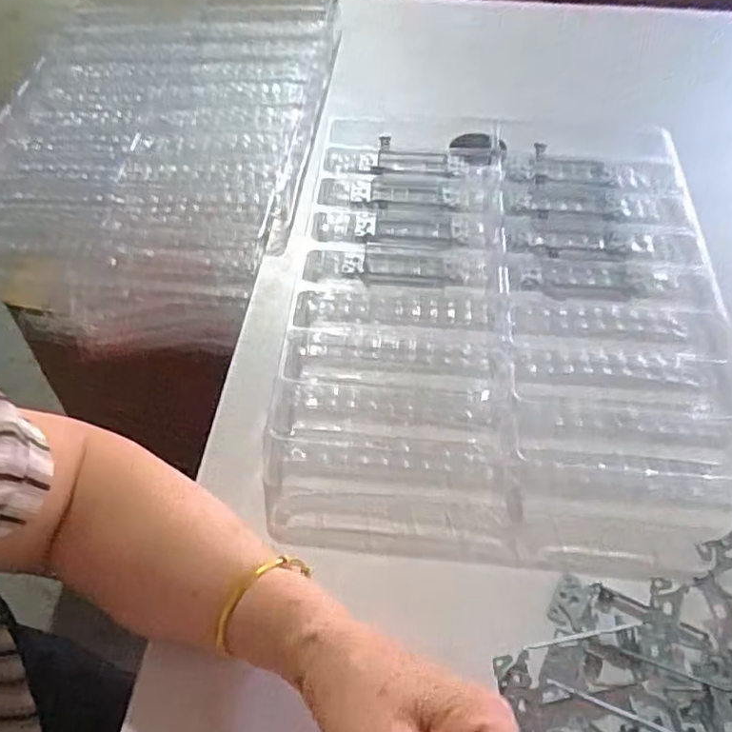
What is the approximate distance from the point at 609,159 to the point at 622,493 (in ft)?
1.173

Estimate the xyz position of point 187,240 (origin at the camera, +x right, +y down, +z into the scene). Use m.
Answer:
(-0.178, -0.118, 0.642)

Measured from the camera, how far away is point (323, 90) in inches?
28.44

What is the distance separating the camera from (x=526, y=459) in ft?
1.469

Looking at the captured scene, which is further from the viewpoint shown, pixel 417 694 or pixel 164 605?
pixel 164 605

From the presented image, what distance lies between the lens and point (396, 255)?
58.3cm

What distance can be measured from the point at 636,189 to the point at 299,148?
12.67 inches

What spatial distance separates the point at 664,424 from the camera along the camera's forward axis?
469 millimetres

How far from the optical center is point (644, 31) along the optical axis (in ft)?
2.849

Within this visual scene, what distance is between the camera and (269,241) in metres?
0.602

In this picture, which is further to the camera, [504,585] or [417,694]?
[504,585]

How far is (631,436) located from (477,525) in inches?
5.44

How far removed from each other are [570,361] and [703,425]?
10.4cm

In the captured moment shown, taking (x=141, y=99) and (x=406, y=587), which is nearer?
(x=406, y=587)

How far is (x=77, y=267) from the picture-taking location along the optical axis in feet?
2.178

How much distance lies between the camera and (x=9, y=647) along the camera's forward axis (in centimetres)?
37.3

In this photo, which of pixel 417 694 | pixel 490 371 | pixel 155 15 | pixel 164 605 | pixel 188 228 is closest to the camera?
pixel 417 694

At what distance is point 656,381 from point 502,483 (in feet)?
0.496

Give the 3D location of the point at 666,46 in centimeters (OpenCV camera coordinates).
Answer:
(36.0, -37.3, 87.5)

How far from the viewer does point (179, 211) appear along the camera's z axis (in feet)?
2.078

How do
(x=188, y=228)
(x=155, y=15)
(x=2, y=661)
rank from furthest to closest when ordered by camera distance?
1. (x=155, y=15)
2. (x=188, y=228)
3. (x=2, y=661)

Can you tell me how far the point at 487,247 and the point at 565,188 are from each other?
111 mm

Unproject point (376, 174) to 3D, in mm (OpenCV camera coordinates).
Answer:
(7, -172, 635)
